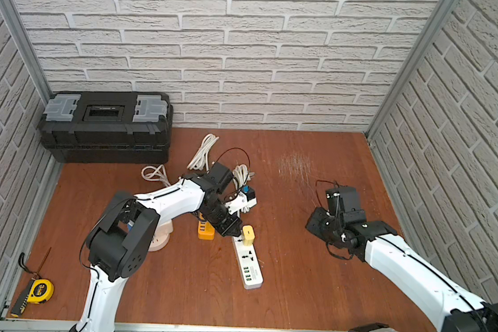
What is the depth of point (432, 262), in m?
0.947
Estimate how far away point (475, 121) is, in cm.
79.5
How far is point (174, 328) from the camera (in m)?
0.822
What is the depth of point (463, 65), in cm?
83.7
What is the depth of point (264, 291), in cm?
86.5
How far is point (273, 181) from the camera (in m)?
1.097
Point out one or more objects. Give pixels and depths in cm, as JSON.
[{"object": "yellow tape measure", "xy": [37, 291], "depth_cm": 83.5}, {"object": "black plastic toolbox", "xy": [74, 127], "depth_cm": 100.5}]
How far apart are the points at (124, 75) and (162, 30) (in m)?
0.217
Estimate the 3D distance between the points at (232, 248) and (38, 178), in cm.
69.4
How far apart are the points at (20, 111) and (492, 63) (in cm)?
125.2
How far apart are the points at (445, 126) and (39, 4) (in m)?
1.178
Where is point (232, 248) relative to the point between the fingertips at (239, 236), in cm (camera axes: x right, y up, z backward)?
-1.8, -3.7, -0.8
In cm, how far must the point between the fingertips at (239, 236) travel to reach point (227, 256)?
6.8
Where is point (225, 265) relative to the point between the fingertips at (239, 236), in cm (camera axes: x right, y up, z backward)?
-4.1, -7.9, 1.9
